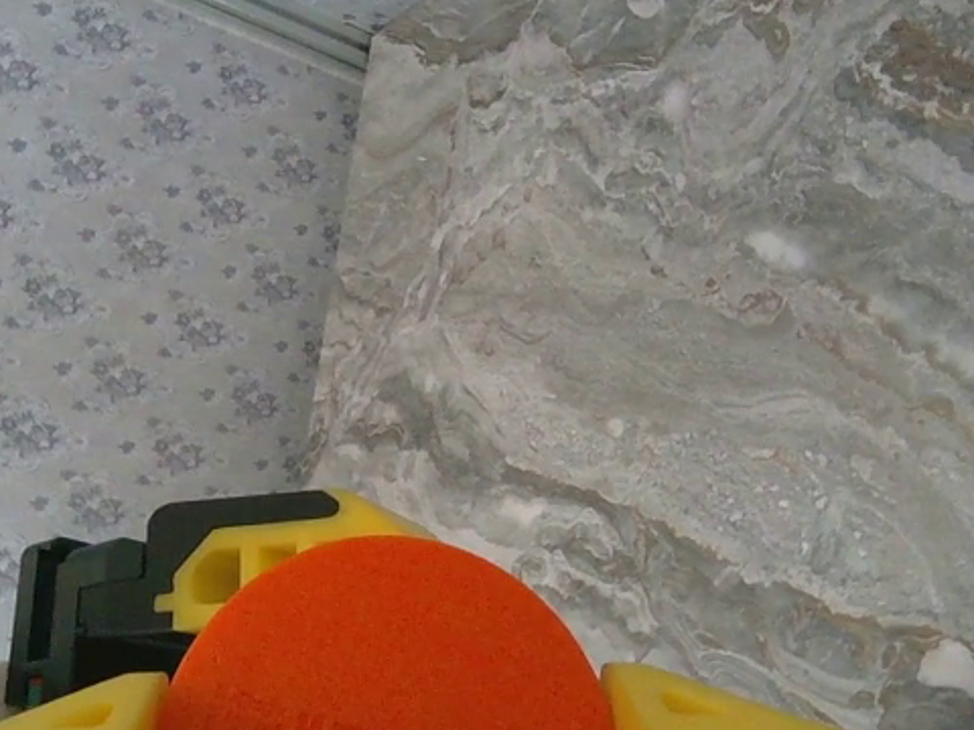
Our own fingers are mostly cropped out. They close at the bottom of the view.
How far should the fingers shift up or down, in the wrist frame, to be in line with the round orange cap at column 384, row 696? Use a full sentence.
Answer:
To line the gripper up with the round orange cap at column 384, row 696 in its own frame, it must move 1.1 cm up.
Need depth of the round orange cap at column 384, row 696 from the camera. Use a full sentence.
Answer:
The estimated depth of the round orange cap at column 384, row 696 from the camera is 8.1 cm.
